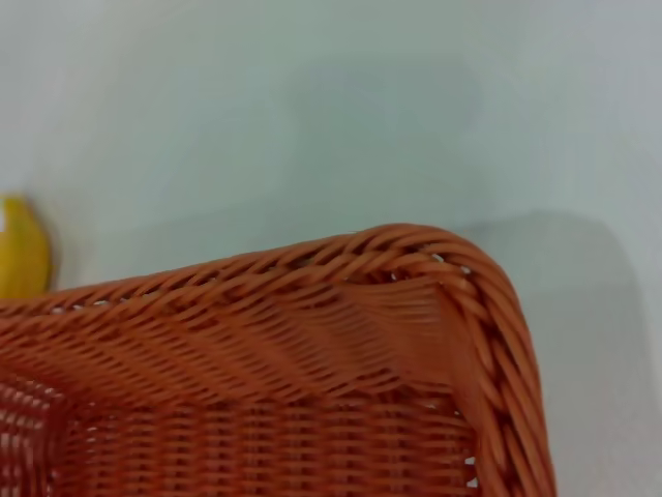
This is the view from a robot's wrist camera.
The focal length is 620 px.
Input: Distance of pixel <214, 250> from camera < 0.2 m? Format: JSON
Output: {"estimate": false}
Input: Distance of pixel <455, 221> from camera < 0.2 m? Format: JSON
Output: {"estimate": false}
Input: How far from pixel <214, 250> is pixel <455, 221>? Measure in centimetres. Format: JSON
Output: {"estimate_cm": 12.8}
